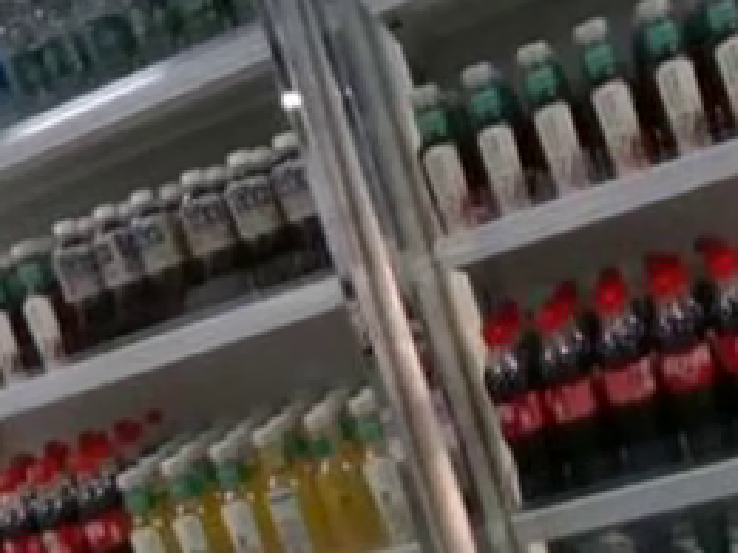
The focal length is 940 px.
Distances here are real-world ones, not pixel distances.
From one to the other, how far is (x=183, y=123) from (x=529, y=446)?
73.7cm

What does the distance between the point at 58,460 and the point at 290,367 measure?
1.326 ft

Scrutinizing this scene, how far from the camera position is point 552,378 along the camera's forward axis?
1.160m

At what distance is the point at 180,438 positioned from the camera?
1.480 m

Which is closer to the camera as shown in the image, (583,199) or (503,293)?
(583,199)

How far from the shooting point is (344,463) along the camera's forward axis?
1.242 meters

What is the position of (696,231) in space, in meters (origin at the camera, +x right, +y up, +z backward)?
(0.492, 0.066, -1.408)

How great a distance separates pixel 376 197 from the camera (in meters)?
1.114

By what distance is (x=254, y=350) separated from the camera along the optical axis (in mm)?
1577

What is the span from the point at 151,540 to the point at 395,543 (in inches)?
14.10

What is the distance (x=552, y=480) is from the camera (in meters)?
1.171

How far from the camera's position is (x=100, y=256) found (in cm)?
136.4

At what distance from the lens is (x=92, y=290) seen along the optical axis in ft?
4.517

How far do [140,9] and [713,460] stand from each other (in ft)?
3.241

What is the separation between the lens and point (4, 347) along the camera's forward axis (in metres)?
1.411

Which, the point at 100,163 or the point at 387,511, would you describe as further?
the point at 100,163

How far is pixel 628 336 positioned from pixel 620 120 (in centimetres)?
26.3

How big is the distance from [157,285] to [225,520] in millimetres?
347

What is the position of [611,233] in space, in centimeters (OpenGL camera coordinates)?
(36.9, 6.3, -143.4)

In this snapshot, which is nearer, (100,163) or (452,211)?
(452,211)

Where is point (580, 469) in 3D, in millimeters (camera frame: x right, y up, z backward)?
(266, -243, -1160)
